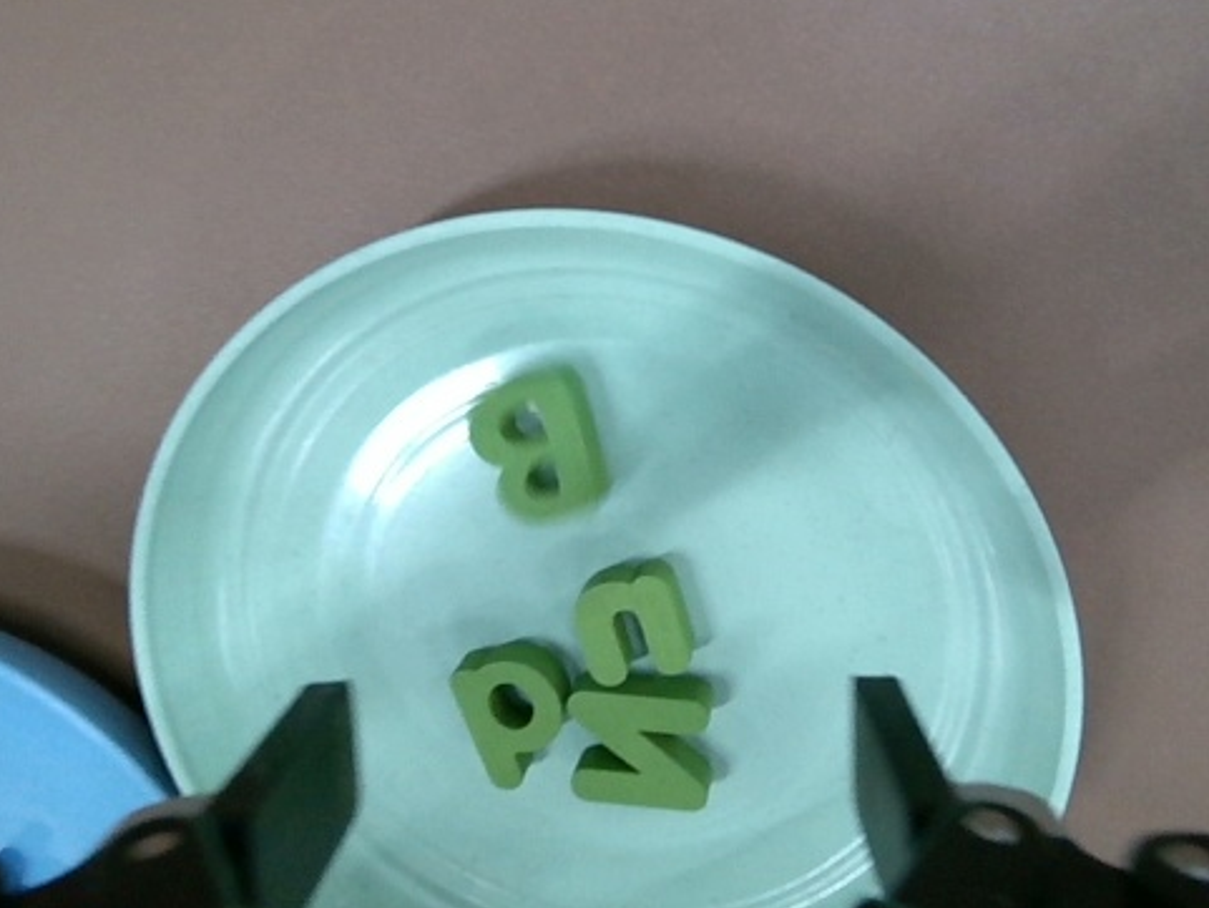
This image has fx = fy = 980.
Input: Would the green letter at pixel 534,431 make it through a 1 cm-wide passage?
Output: no
